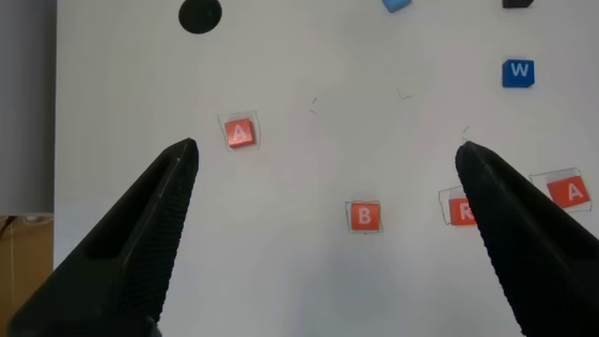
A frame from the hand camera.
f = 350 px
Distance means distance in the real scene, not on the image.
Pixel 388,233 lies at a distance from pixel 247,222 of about 16 cm.
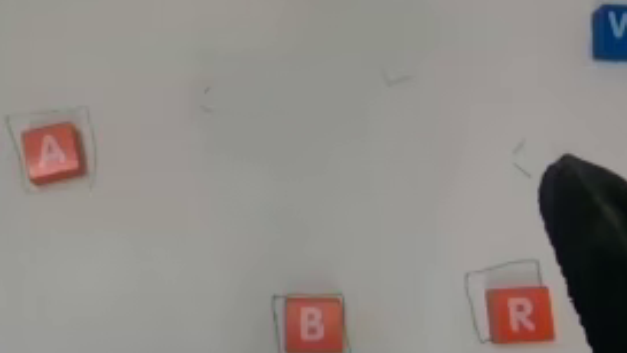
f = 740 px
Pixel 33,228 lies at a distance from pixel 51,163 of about 4 cm.
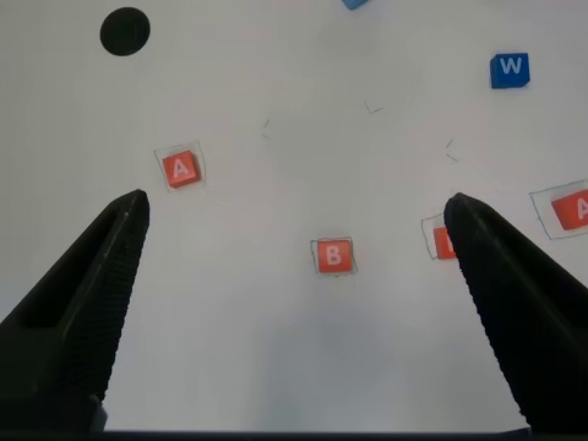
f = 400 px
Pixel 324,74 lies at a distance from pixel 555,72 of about 23 cm.
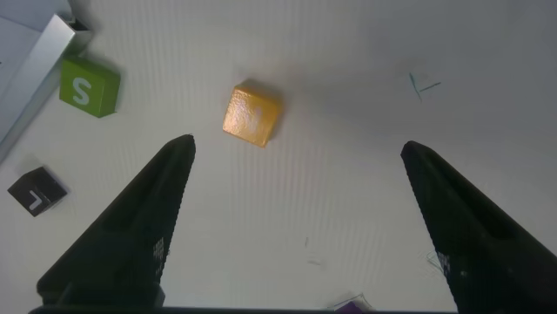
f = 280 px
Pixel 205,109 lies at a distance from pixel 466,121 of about 16 cm.
